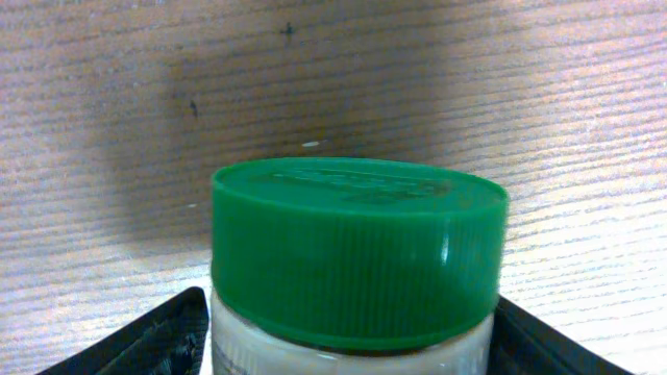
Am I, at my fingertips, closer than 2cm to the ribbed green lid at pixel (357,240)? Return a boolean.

false

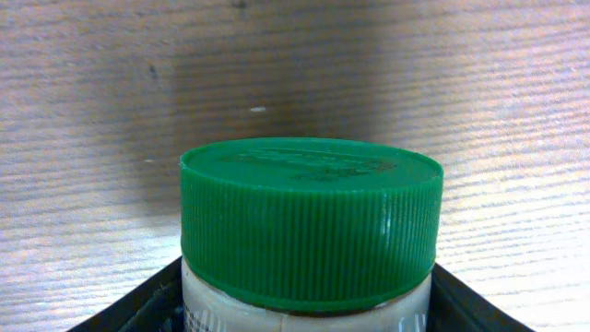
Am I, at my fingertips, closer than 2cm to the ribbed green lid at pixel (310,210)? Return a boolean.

false

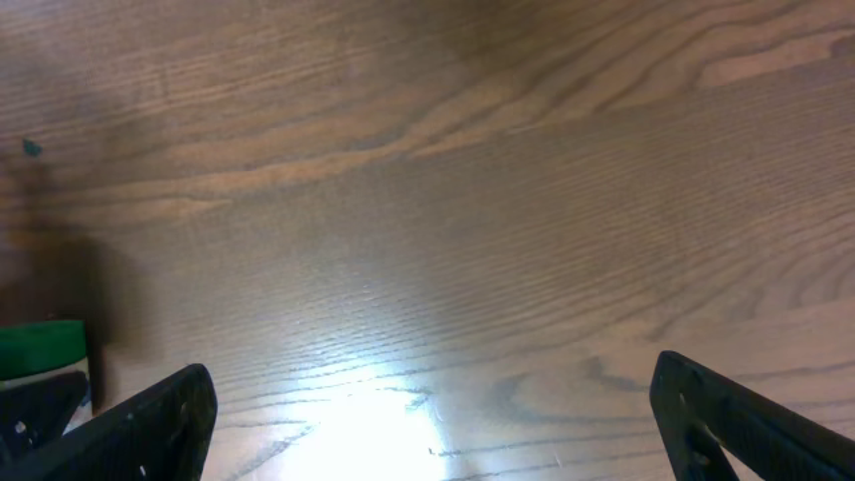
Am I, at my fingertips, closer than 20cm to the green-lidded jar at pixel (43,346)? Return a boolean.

false

